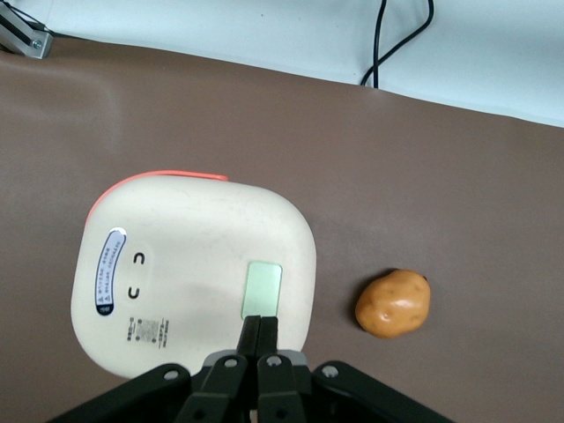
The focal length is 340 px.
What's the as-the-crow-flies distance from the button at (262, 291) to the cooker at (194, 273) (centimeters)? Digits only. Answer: 5.2
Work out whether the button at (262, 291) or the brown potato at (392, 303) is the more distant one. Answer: brown potato
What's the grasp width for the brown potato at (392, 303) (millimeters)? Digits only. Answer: 90
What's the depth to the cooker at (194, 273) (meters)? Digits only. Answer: 0.249
